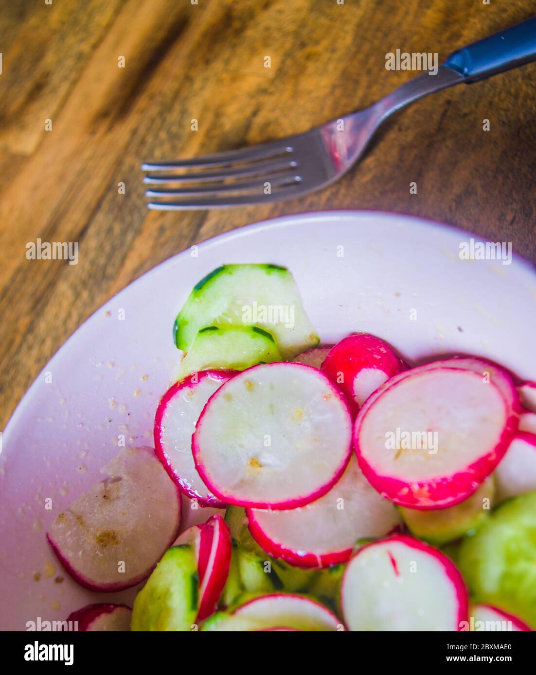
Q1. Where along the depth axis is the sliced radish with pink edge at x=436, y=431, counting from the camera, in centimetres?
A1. 21.0cm.

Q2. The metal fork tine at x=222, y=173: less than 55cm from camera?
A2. Yes.

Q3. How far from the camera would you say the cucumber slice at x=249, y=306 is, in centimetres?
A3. 23.3cm.

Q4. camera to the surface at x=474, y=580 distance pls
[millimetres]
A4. 203mm.

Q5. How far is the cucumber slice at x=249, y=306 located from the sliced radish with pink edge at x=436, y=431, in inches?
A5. 2.2in.

